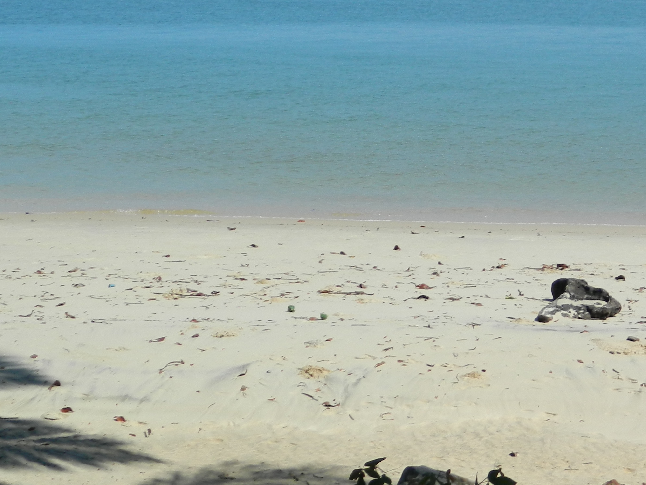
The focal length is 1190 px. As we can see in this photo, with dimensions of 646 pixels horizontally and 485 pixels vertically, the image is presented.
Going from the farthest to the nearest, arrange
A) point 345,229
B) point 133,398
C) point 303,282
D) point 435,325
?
point 345,229, point 303,282, point 435,325, point 133,398

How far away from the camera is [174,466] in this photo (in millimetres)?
6315

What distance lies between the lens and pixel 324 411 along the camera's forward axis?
7.18 meters

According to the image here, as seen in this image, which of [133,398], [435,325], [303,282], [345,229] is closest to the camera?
[133,398]

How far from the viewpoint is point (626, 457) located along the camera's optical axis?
21.8ft

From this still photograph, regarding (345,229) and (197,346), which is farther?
(345,229)

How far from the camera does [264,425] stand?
23.1ft

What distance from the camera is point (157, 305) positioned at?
975cm

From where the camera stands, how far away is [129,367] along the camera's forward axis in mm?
7770

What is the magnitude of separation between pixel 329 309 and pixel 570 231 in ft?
17.8

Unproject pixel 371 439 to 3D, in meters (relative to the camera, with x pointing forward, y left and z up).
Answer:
(6.84, -0.28, -1.12)

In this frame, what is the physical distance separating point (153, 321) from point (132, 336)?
54 centimetres

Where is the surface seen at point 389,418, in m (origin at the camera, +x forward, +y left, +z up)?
(7.08, -0.39, -1.03)

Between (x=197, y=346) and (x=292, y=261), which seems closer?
(x=197, y=346)

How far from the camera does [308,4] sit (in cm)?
5970

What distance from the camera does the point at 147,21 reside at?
4978 cm

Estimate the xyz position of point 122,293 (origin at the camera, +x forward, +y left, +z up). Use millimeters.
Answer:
(10213, 1692, -425)

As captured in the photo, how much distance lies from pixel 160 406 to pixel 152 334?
51.2 inches

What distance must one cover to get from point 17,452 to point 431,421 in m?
2.32

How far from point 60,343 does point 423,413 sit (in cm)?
267

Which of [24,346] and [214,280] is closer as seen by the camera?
[24,346]

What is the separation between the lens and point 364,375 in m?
7.58

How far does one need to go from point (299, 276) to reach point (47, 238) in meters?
3.57
